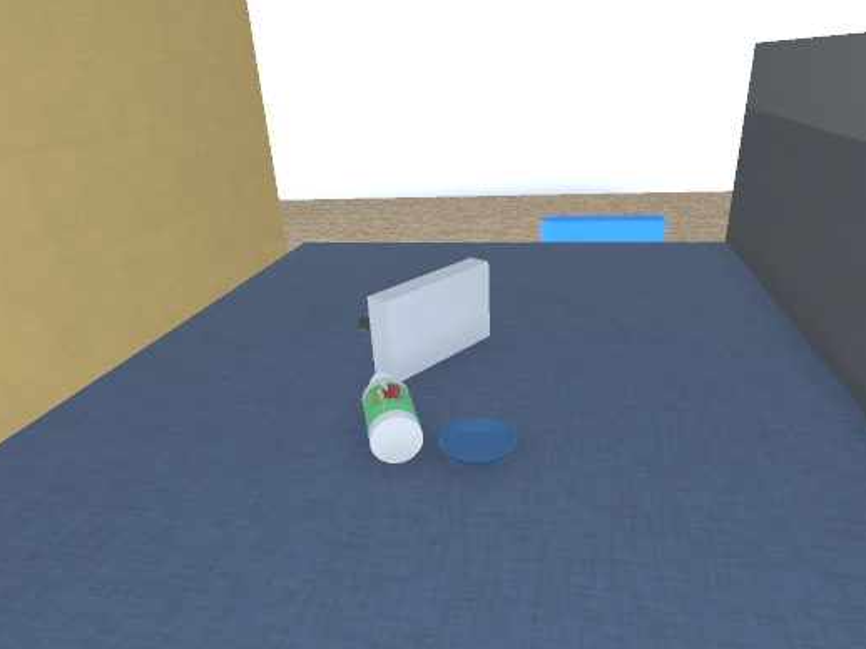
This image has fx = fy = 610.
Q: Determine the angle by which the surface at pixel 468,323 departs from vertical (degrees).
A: Around 0 deg
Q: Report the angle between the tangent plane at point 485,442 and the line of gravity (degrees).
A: Around 90 deg
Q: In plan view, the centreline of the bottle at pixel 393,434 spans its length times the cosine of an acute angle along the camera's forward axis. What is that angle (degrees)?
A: Around 10 deg
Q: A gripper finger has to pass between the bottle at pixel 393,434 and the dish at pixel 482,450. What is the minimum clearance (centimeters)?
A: Around 2 cm
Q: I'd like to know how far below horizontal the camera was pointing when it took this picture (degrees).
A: Around 22 deg
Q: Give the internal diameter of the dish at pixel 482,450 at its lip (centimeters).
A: Around 8 cm
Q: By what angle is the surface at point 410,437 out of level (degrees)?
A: Around 90 deg
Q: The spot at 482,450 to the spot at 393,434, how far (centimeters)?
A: Around 10 cm
